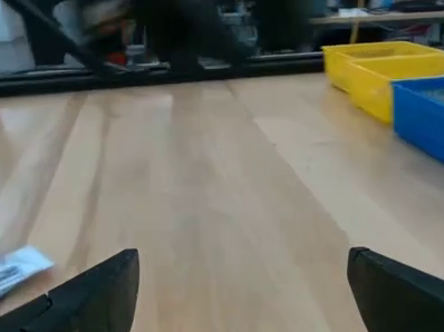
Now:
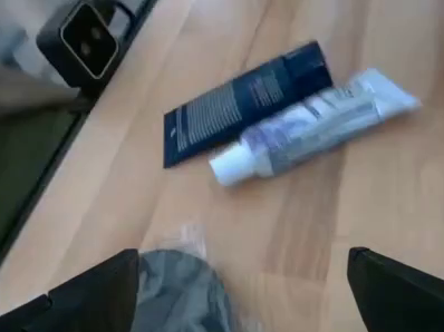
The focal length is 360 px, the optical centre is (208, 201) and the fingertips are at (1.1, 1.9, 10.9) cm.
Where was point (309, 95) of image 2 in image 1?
out of view
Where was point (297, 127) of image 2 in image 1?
out of view
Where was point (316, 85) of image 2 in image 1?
out of view
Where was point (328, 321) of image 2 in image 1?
out of view
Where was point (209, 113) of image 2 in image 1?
out of view
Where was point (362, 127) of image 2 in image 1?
[12, 284]
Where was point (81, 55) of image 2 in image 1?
out of view
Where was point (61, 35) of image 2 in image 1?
out of view
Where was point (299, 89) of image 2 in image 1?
out of view
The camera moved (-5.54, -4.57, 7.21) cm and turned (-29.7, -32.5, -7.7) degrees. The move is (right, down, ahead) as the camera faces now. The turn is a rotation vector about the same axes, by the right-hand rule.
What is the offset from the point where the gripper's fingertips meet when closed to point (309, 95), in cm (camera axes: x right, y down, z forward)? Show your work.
Match in image 1: out of view, so can't triangulate
Depth by eye ≈ 18.0 cm
Right of the camera = (x − centre x) × depth / focal length = (309 − 208) × 18.0 / 360 = 5.0 cm
Down from the camera = (y − centre y) × depth / focal length = (95 − 201) × 18.0 / 360 = -5.3 cm
From the fingertips = (right, down, depth) − fingertips = (5.0, -5.3, 18.0) − (1.1, 1.9, 10.9) = (3.9, -7.2, 7.1) cm
Between the fingers? no
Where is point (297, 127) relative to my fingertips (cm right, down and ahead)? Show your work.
Match in image 1: out of view, so can't triangulate
Depth by eye ≈ 16.9 cm
Right of the camera = (x − centre x) × depth / focal length = (297 − 208) × 16.9 / 360 = 4.2 cm
Down from the camera = (y − centre y) × depth / focal length = (127 − 201) × 16.9 / 360 = -3.5 cm
From the fingertips = (right, down, depth) − fingertips = (4.2, -3.5, 16.9) − (1.1, 1.9, 10.9) = (3.1, -5.4, 6.0) cm
Between the fingers? no
